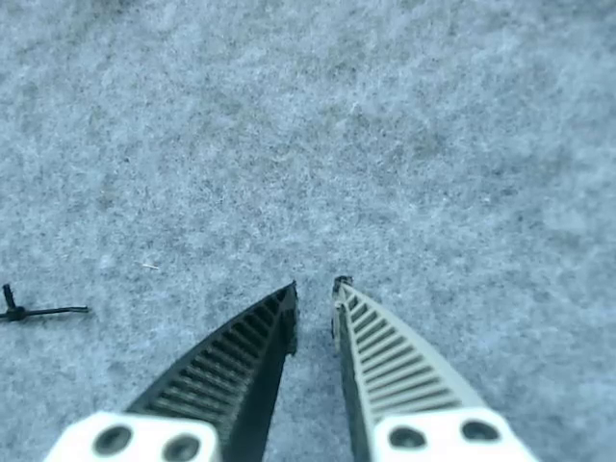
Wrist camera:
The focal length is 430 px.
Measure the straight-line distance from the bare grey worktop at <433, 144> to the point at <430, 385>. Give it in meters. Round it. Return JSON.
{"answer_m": 0.07}
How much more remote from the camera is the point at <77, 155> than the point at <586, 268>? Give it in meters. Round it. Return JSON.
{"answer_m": 0.05}
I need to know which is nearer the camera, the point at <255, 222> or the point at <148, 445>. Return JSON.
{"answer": "point at <148, 445>"}
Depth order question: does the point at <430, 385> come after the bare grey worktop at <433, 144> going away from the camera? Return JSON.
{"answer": false}
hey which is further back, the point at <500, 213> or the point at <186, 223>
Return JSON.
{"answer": "point at <186, 223>"}
